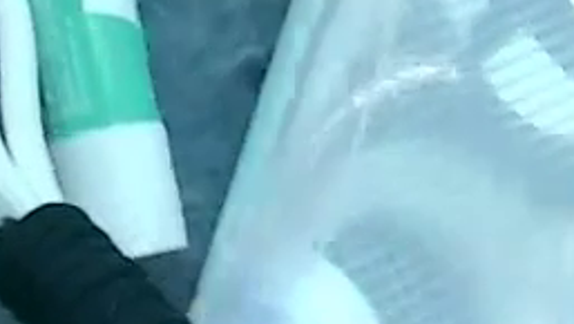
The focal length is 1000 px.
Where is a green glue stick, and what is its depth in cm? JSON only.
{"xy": [108, 144], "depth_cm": 16.6}
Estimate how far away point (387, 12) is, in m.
0.163
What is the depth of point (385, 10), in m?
0.163
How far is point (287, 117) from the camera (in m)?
0.169
